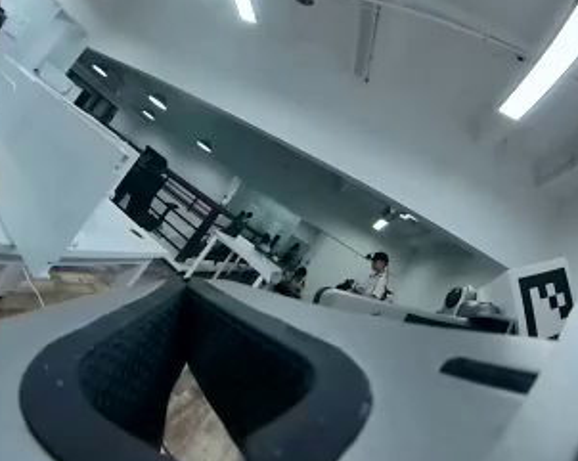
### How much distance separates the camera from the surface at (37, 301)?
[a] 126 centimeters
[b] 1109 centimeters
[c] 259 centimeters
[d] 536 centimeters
[a]

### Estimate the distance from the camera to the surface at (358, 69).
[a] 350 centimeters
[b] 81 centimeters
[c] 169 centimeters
[a]

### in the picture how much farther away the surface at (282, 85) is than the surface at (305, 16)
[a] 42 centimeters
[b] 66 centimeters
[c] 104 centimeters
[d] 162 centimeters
[b]

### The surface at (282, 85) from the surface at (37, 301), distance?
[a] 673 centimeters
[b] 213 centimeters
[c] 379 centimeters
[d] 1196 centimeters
[c]

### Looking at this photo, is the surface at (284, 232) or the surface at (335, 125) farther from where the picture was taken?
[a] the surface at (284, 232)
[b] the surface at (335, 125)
[a]

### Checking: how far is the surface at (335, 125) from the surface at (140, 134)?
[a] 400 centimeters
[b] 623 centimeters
[a]

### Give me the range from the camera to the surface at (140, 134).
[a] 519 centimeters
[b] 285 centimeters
[a]

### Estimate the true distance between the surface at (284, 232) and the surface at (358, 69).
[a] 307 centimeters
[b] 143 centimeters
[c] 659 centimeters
[a]

